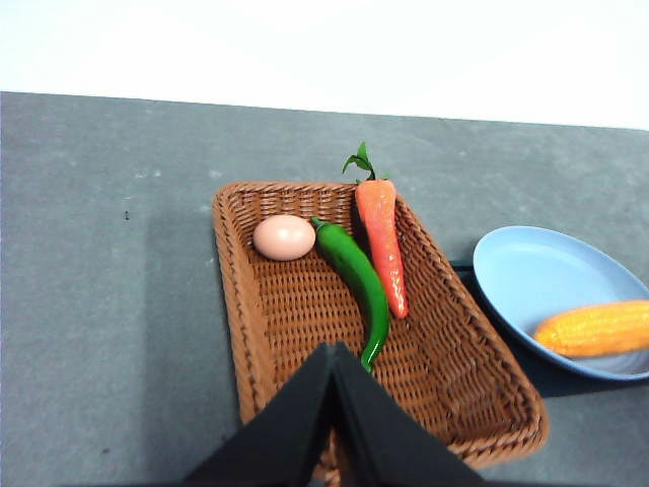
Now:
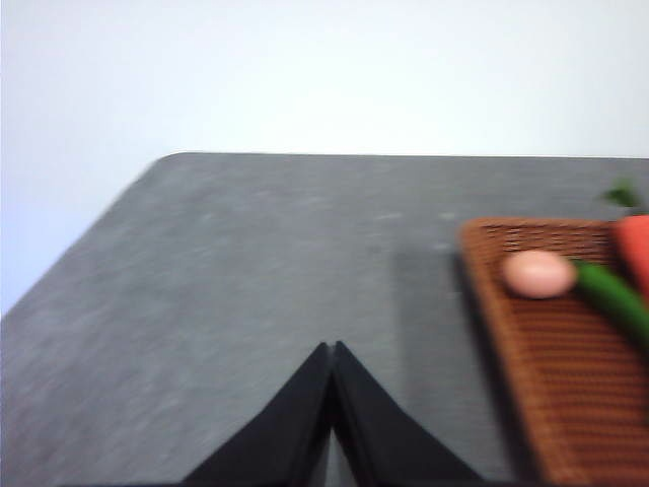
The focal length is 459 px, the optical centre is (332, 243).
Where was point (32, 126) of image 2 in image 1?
out of view
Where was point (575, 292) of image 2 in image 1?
[317, 252]
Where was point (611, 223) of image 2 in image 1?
[354, 186]
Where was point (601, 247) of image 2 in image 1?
[344, 207]
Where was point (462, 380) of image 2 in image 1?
[208, 352]
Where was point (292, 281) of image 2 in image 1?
[20, 260]
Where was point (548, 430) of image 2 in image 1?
[258, 404]
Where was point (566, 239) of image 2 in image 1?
[314, 202]
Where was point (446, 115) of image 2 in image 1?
[216, 60]
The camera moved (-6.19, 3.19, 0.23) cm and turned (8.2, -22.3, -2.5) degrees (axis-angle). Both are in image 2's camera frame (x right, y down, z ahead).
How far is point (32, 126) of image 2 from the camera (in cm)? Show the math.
Match in image 1: out of view, so can't triangulate
Depth by eye ≈ 74.9 cm
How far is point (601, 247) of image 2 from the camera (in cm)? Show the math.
Match in image 1: (344, 207)
Lens distortion: small
Without the rotation = (344, 207) rotated by (-8.2, 22.3, 2.5) degrees = (535, 278)
Disparity in x = 535 - 601 = -66 px
Pixels from centre = 535 - 332 = 203 px
Depth = (focal length × move right - pixels from centre × move ahead) / disparity = (459 × (-6.19) - 203 × 0.23) / (-66) = (-2841.21 - 46.69) / (-66) = -2887.9 / (-66) = 43.8 cm
